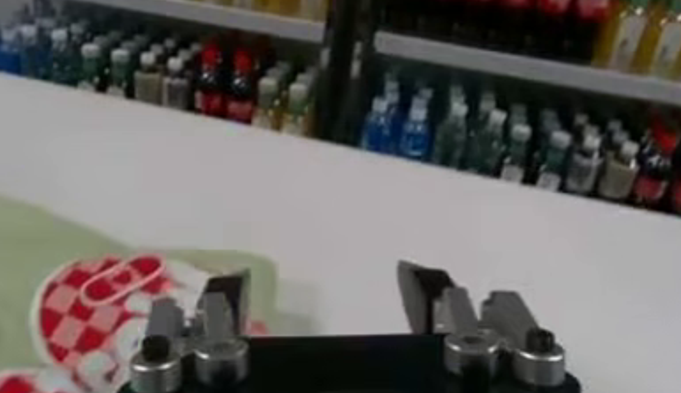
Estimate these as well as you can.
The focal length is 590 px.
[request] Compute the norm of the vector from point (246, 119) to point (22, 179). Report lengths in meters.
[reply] Approximately 0.93 m
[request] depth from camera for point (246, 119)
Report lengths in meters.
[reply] Approximately 1.33 m
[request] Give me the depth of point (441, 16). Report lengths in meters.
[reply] Approximately 1.18 m
